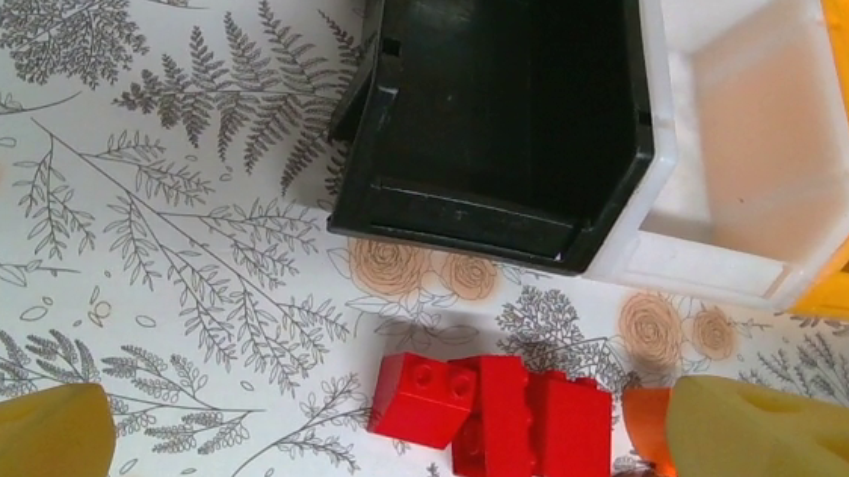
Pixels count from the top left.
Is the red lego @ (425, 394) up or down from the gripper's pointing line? down
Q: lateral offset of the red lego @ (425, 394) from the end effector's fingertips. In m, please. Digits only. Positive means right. +0.016
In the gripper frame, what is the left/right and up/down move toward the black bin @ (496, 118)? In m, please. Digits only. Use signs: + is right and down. [+0.060, +0.030]
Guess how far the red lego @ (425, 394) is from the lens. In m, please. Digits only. 0.227
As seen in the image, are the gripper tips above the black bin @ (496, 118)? no
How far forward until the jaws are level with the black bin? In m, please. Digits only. 0.229
